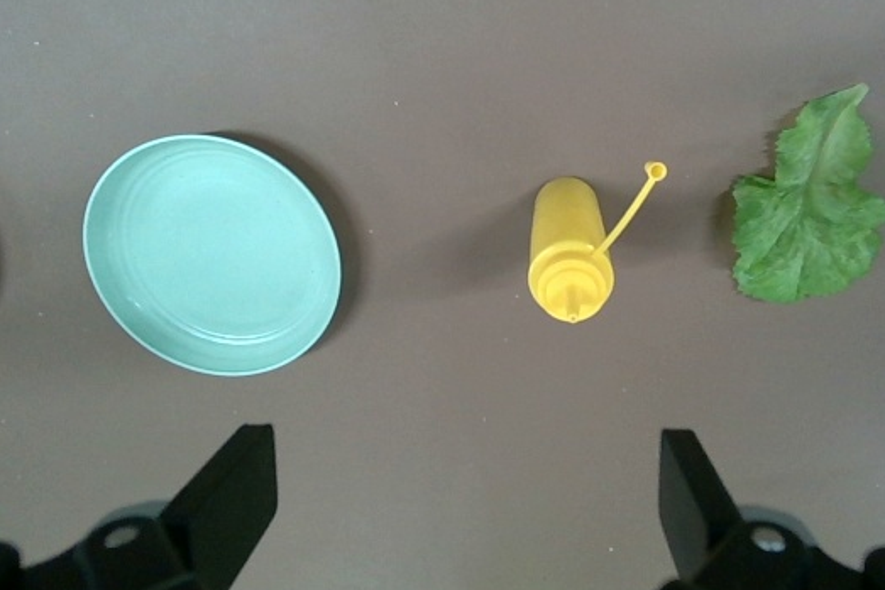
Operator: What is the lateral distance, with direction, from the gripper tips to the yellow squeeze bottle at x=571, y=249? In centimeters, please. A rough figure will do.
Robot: Probably 4cm to the right.
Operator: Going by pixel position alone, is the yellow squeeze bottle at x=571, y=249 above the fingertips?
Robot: Yes.
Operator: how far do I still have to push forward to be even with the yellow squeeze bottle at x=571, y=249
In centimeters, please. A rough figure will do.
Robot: Approximately 20cm.
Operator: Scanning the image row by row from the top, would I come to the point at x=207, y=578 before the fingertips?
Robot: No.
